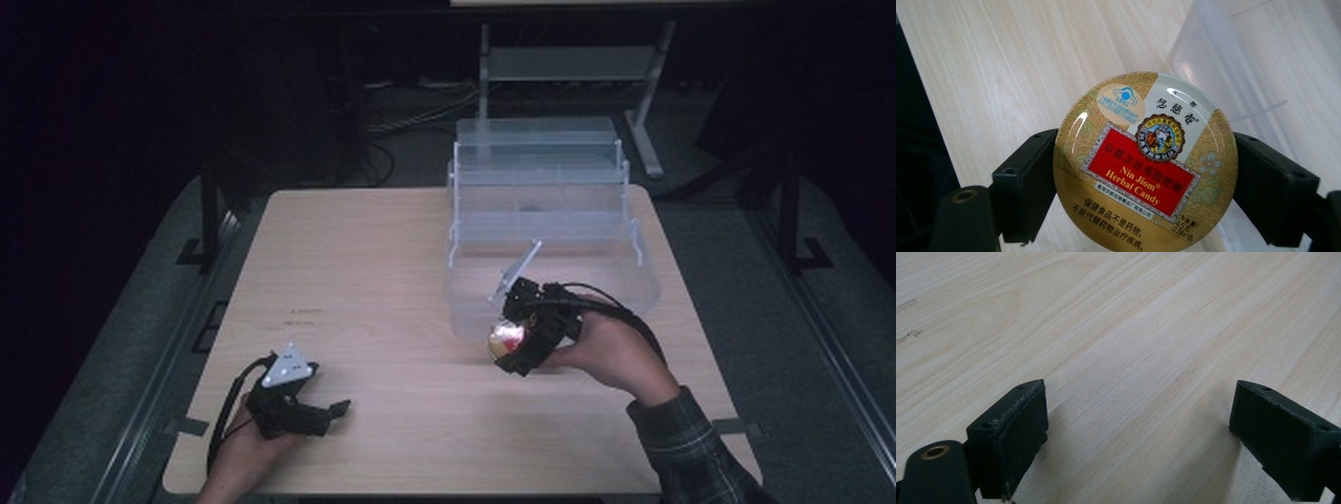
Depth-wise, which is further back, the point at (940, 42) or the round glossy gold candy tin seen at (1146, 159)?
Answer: The point at (940, 42)
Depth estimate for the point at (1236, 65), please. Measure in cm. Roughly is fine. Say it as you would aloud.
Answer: Twenty-three centimetres
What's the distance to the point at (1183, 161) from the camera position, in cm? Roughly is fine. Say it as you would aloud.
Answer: Seven centimetres
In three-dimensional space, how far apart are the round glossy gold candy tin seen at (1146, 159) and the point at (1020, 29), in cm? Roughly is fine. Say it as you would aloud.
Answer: Twenty-two centimetres
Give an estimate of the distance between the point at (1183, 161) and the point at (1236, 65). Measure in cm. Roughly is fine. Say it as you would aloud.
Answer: Nineteen centimetres
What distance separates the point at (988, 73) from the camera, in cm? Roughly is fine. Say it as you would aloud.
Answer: Twenty-two centimetres
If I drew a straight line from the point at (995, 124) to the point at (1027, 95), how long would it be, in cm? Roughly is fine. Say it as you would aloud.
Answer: Four centimetres
